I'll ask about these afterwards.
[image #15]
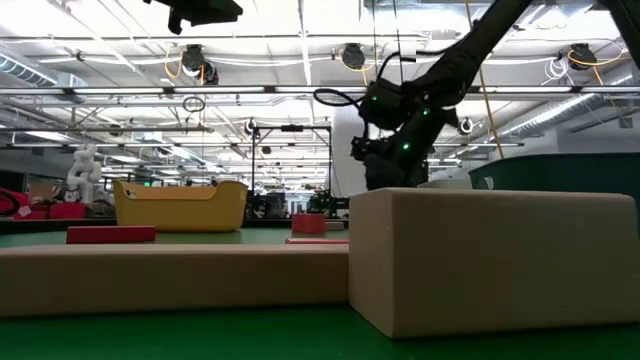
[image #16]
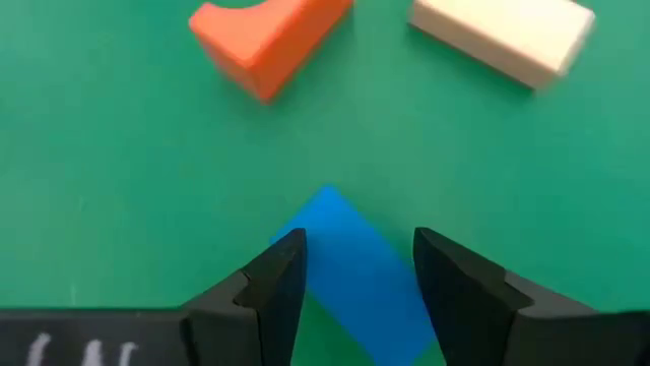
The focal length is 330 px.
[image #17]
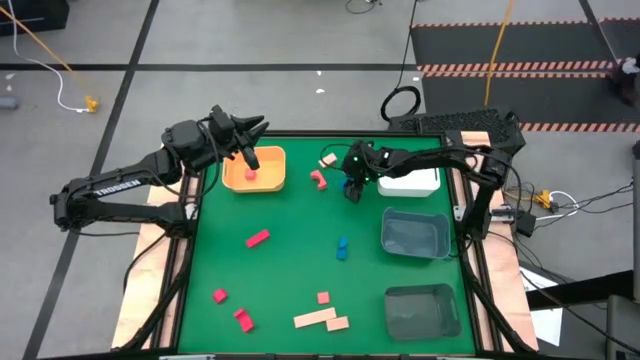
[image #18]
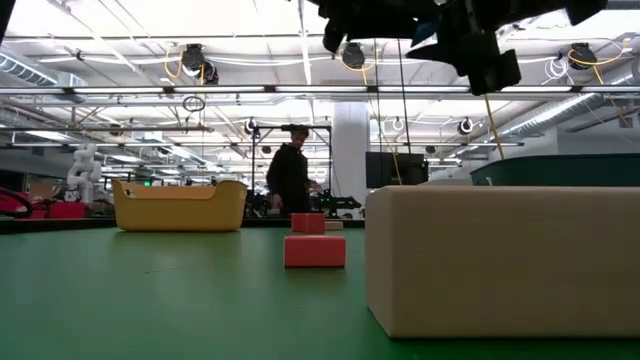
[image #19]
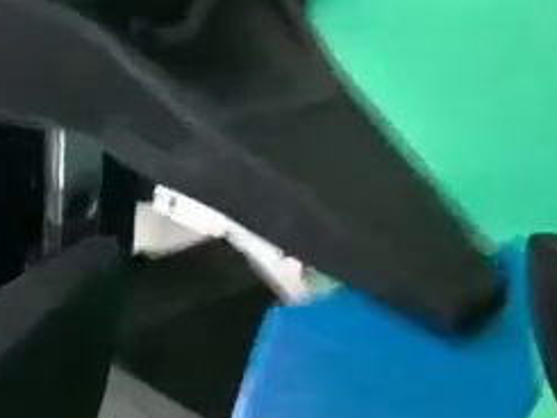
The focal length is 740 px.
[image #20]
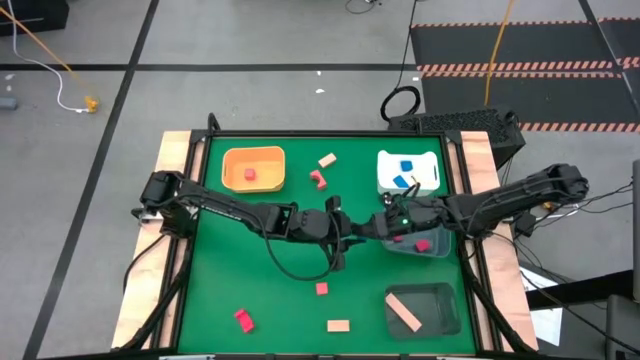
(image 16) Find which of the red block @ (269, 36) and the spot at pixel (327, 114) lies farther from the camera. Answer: The spot at pixel (327, 114).
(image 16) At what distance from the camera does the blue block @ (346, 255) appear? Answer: 4.9 inches.
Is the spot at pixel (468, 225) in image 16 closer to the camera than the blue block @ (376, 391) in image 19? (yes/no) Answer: No.
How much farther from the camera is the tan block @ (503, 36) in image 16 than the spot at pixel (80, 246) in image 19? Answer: 1.2 inches.
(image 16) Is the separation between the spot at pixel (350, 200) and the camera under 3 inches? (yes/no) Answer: No.
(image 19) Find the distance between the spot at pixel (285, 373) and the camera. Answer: 3.2 inches.
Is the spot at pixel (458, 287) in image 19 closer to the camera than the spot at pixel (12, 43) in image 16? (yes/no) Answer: Yes.
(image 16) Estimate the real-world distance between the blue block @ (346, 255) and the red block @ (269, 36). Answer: 3.3 inches.
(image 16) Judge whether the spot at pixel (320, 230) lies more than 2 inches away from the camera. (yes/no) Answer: Yes.
